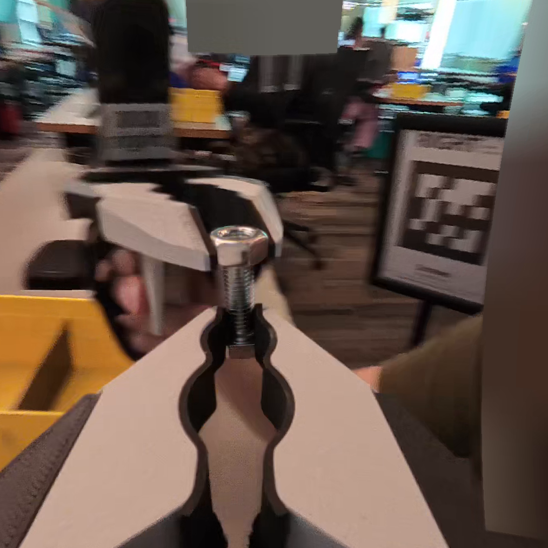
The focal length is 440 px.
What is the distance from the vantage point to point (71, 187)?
19.5 centimetres

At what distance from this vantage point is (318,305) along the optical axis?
2.239 meters

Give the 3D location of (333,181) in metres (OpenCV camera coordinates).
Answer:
(0.317, -0.474, 2.531)

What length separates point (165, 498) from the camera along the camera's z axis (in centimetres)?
6.6

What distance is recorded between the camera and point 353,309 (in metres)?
2.221

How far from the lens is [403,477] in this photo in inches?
2.86

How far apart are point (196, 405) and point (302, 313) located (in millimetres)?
2064

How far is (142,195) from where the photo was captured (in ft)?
0.548

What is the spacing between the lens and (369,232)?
3.232 meters

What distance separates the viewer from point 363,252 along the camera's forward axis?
9.476 ft

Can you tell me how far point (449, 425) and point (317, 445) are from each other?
0.337 metres

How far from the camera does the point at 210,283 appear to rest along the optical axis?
231 millimetres

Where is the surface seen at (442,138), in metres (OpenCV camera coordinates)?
(0.259, -0.199, 0.742)

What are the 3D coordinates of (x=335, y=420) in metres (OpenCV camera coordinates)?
(0.013, 0.030, 0.085)
